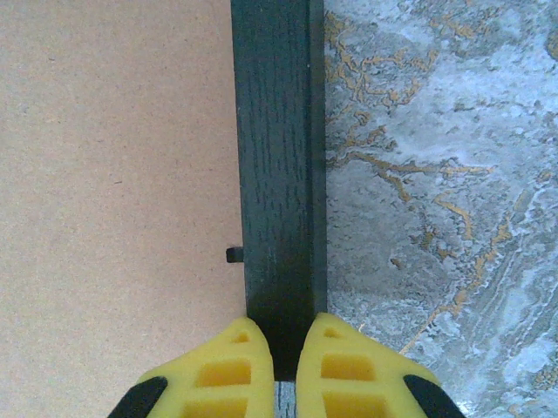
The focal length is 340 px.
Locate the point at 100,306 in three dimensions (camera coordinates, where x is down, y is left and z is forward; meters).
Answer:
(0.040, 0.073, 0.138)

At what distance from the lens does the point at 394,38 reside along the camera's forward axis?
0.304ft

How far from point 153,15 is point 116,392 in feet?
0.49

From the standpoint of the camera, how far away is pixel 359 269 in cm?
10.7

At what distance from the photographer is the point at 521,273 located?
95 mm

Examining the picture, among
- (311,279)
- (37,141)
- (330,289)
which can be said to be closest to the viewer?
(311,279)

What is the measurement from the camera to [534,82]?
0.09 metres

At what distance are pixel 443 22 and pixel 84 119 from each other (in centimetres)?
12.1

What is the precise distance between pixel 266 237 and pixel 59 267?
0.335ft

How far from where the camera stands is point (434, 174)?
0.10 m

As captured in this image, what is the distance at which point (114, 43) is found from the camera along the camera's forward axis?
115mm

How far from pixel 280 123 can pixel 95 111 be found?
0.08 meters

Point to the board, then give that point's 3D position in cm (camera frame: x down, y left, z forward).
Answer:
(113,173), at (-1.3, 6.1, 12.4)

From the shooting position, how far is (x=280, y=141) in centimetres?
8.6

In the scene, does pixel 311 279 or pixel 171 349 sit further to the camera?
pixel 171 349

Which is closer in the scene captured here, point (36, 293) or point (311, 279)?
point (311, 279)

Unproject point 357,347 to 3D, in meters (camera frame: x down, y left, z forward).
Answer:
(0.030, -0.017, 0.074)

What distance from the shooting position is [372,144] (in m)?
0.10
